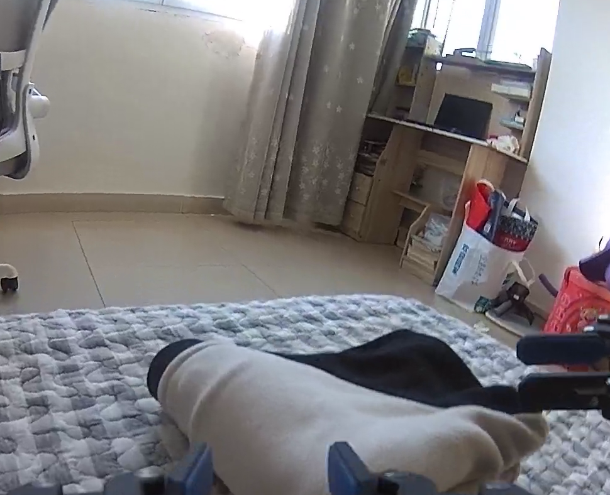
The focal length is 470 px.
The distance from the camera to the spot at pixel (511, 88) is 2.12 meters.
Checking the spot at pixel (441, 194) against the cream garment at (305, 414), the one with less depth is the cream garment at (305, 414).
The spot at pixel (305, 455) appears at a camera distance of 0.19 meters.
